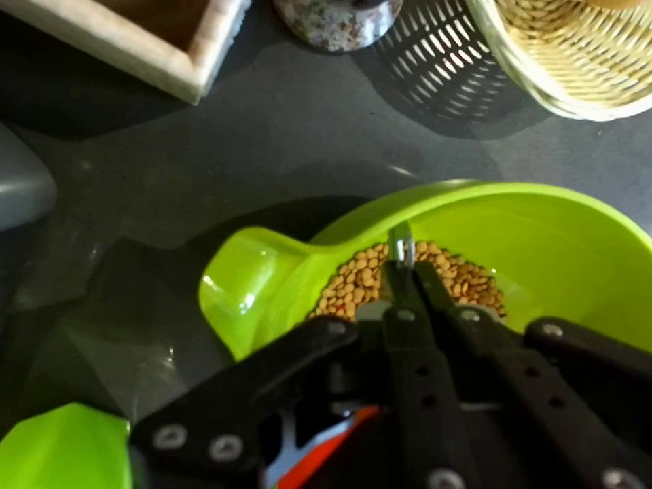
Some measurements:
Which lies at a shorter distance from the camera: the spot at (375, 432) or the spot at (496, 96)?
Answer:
spot at (375, 432)
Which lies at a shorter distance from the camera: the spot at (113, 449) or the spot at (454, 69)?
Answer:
spot at (113, 449)
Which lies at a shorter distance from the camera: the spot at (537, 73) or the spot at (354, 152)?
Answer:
spot at (537, 73)
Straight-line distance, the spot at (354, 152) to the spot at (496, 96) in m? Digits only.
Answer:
0.080
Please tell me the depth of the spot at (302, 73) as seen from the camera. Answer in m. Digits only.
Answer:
0.224
